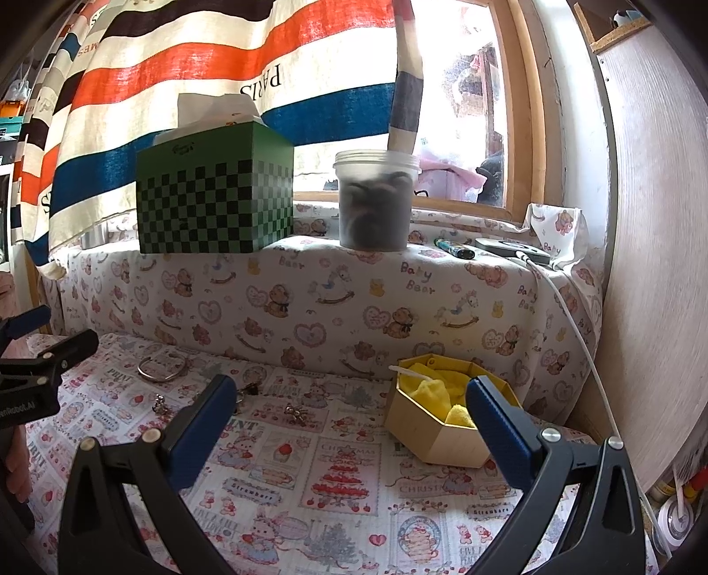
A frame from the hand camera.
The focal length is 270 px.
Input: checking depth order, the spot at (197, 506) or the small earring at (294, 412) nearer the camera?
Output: the spot at (197, 506)
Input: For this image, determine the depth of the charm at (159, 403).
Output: 21.7 centimetres
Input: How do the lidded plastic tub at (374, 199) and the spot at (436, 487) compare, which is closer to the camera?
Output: the spot at (436, 487)
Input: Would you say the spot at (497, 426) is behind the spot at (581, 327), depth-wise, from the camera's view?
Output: no
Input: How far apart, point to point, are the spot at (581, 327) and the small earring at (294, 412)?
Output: 35.7 centimetres
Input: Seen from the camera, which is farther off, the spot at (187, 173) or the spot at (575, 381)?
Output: the spot at (575, 381)
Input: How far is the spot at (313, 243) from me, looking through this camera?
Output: 28.8 centimetres
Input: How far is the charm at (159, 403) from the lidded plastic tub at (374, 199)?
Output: 31.1 centimetres
